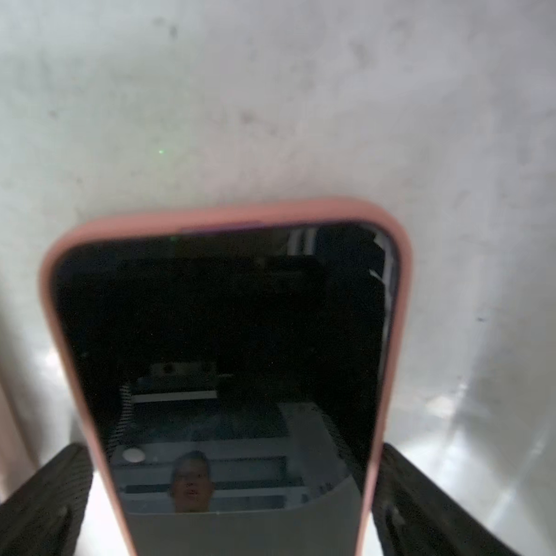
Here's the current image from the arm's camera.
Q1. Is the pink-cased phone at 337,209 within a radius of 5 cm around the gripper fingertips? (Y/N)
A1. N.

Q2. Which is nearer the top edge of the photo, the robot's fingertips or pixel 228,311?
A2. Pixel 228,311.

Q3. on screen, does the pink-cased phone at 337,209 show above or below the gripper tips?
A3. Above.

